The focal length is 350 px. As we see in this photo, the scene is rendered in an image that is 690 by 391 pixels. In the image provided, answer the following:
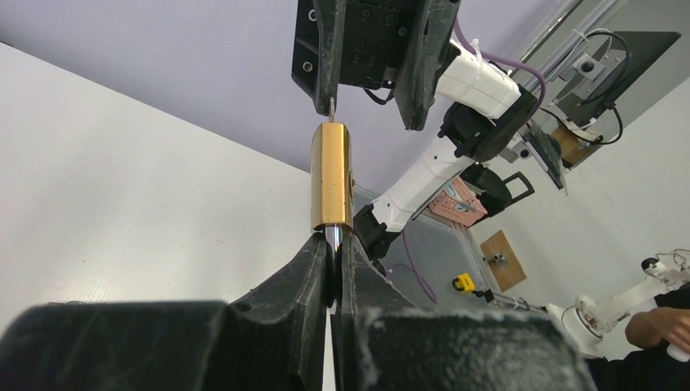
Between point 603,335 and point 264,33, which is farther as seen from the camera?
point 603,335

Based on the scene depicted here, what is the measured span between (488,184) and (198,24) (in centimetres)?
160.2

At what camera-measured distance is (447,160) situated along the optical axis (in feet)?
1.818

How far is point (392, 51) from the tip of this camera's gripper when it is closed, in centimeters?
14.0

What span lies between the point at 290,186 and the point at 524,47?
657mm

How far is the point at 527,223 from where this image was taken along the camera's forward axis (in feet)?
8.656

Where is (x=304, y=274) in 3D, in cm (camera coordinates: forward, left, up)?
(9.6, 1.2, -2.1)

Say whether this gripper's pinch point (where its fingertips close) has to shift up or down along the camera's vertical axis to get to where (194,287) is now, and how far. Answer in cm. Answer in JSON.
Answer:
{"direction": "down", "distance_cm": 11.5}

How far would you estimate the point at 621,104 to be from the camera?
7.328ft

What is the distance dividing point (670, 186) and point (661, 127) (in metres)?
0.395

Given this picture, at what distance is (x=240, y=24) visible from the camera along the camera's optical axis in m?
0.700

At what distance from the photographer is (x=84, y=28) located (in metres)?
0.672

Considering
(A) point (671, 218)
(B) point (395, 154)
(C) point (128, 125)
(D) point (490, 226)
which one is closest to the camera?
(C) point (128, 125)

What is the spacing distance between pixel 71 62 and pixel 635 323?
5.050ft

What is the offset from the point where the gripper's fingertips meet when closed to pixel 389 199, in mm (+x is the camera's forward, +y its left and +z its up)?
(484, -76, 15)

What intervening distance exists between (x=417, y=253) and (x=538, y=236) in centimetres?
199.2

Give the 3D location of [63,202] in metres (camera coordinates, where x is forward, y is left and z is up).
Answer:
(0.496, 0.407, -0.004)

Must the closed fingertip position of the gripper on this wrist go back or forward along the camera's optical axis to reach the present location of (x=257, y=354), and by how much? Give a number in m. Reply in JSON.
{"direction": "back", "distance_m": 0.106}

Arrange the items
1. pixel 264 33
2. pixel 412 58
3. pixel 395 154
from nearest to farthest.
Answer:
1. pixel 412 58
2. pixel 264 33
3. pixel 395 154

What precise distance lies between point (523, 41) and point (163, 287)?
920mm

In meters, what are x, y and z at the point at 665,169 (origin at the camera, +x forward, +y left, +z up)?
(2.017, -1.823, 0.175)

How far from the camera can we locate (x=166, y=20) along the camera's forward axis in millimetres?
679

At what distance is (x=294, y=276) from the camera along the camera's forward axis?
3.71 inches

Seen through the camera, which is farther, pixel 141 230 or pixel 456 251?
pixel 456 251

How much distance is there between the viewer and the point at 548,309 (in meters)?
1.065

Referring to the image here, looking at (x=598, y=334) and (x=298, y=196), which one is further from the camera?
(x=598, y=334)

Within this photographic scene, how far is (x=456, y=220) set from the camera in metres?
1.206
